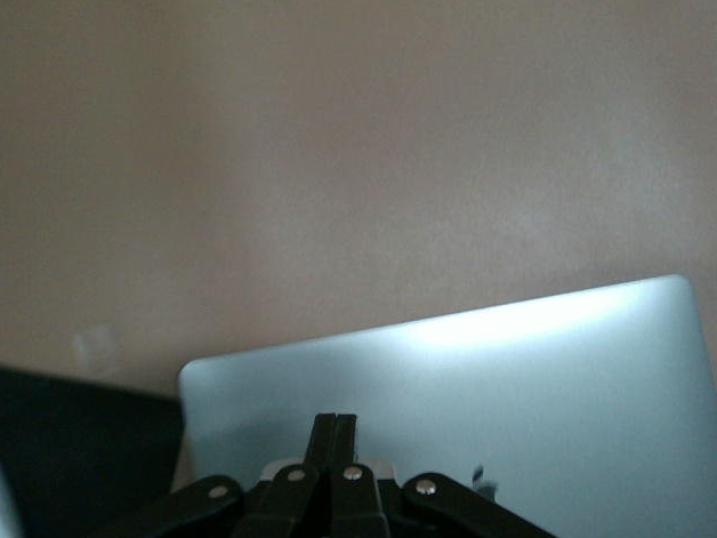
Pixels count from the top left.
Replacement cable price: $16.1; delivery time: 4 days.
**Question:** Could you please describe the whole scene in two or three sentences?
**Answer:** A silvery laptop with a dark logo lies at a slight angle on a plain brownish surface, with a black object to its left. The black jaws of a gripper, fitted with metal screws, reach in from the bottom of the picture.

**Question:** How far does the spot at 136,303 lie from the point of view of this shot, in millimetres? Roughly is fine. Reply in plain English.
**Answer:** Roughly 262 mm from the viewpoint.

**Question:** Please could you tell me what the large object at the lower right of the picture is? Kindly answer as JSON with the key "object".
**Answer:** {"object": "laptop"}

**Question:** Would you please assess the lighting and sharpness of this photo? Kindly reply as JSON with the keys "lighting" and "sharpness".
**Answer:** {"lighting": "dim and uneven, with a bright glare on one shiny surface", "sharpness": "soft and somewhat grainy"}

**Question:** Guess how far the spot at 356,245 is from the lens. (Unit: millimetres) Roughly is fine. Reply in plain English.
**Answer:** Roughly 265 mm.

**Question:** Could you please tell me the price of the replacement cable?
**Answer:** It is $16.1.

